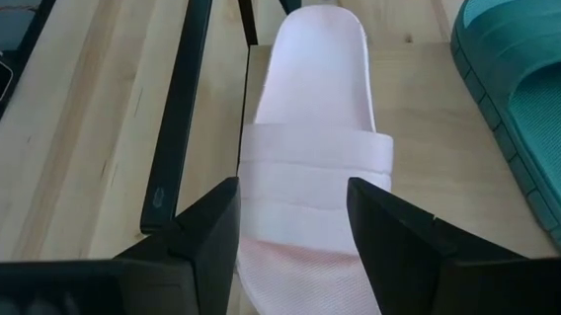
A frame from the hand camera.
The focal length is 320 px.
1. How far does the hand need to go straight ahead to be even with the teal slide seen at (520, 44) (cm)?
12.4 cm
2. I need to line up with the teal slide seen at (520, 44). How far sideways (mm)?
154 mm right
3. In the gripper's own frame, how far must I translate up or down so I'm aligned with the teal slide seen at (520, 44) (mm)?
37 mm up
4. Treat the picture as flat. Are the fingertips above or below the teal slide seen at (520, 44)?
below
